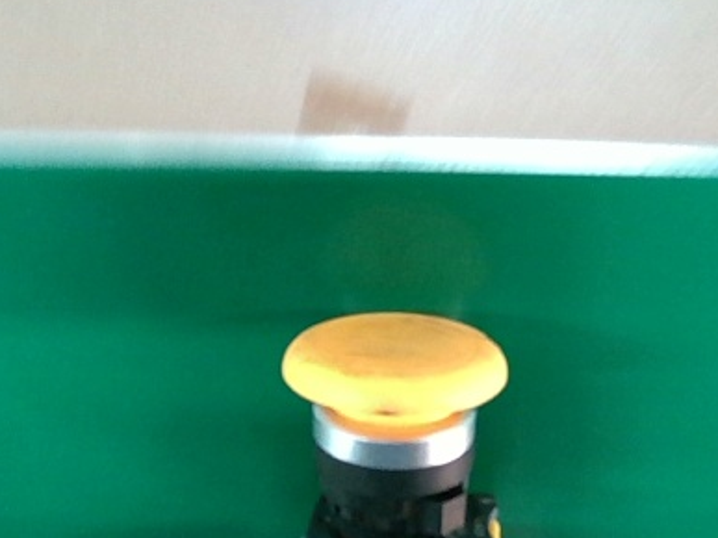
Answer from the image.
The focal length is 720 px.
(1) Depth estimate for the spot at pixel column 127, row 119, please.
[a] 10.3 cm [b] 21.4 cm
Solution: b
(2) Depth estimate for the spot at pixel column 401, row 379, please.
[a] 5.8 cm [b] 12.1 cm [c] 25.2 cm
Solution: b
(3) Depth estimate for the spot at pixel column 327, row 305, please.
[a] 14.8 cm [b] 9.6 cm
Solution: a
